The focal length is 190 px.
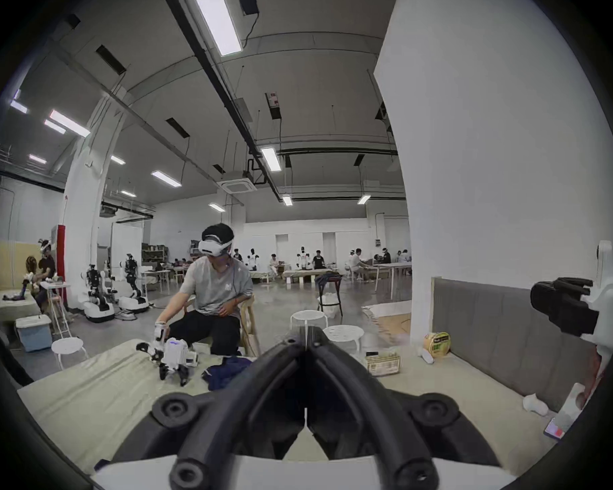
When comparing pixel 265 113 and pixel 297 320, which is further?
pixel 265 113

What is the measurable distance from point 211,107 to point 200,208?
5744 millimetres

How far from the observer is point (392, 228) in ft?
27.911

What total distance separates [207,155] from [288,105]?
405.8 centimetres

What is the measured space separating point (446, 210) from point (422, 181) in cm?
34.6

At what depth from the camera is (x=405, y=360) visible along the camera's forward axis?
744 millimetres

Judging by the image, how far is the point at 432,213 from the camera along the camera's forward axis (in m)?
1.086

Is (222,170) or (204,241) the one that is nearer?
(204,241)

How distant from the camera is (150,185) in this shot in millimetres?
7398

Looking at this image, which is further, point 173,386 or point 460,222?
point 460,222

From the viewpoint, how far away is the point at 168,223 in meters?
8.451

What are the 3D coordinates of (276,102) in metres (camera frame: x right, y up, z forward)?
(-0.837, 4.060, 4.420)

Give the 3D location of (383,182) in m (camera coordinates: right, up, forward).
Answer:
(4.116, 3.396, 9.426)

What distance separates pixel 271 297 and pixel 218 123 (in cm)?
560.2

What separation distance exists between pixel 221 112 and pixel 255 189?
9.045 feet

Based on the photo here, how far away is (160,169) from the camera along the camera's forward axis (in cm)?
637.2

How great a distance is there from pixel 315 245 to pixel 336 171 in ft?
12.285

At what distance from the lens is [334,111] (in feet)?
15.958

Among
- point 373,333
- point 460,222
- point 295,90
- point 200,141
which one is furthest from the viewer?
point 200,141

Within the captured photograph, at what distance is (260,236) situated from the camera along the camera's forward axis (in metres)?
8.607

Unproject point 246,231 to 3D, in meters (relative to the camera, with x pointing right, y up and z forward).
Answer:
(-2.801, 0.653, 8.654)

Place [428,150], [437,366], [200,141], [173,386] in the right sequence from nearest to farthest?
[173,386] → [437,366] → [428,150] → [200,141]

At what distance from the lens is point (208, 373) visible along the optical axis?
61.5 centimetres
